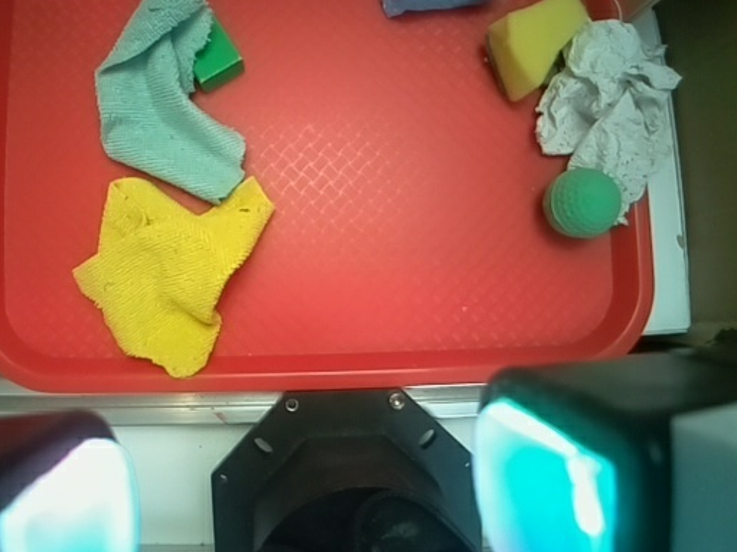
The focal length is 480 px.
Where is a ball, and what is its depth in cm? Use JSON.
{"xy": [580, 201], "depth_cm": 26.3}
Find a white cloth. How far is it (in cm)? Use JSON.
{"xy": [609, 104], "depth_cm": 27.4}
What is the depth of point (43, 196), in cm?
29.0
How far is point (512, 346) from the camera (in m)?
0.296
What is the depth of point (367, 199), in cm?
29.6
